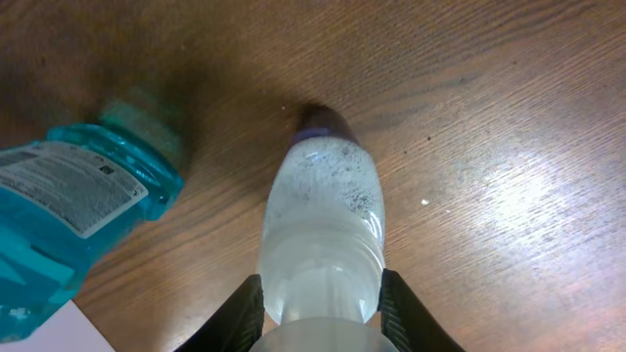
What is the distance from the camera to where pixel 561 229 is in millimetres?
230

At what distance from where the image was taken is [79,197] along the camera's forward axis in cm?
13.9

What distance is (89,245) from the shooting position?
0.129 m

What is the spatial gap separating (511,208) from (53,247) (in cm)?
26.3

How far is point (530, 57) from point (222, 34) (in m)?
0.190

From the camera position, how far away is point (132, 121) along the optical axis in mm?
207

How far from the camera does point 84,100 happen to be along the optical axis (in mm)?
203

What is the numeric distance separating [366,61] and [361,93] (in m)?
0.020

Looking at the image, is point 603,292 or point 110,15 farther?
point 603,292

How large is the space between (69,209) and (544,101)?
0.268 m

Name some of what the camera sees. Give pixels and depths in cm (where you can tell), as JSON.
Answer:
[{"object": "mouthwash", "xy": [73, 209], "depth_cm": 13.2}, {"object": "clear bottle", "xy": [323, 215]}]

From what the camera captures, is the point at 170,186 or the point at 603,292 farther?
the point at 603,292

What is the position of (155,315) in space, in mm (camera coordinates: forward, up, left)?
(255, -114, 126)

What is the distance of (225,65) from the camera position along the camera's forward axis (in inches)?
7.73

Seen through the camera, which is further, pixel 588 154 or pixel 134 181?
pixel 588 154

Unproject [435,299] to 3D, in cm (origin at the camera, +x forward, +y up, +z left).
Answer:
(24.9, -9.9, -9.9)

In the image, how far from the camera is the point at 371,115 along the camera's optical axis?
0.675ft

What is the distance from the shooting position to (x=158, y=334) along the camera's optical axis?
262 mm
